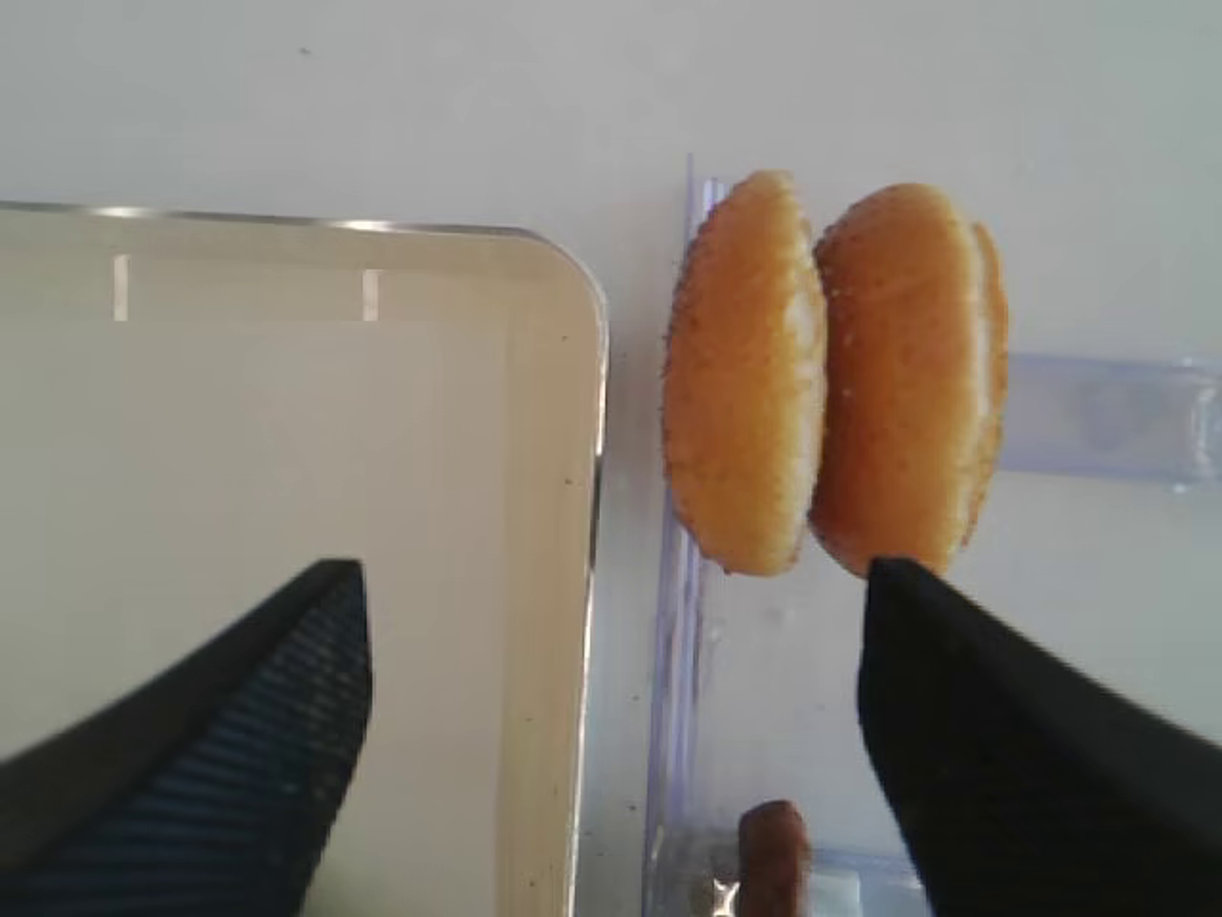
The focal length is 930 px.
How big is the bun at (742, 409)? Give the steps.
Actual span ≈ 8.5 cm
Edges: (737, 571), (750, 176)
Apparent span = √((750 - 737)² + (571 - 176)²) = 395 px
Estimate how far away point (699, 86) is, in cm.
27.9
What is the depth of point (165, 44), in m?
0.292
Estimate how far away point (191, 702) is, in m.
0.083
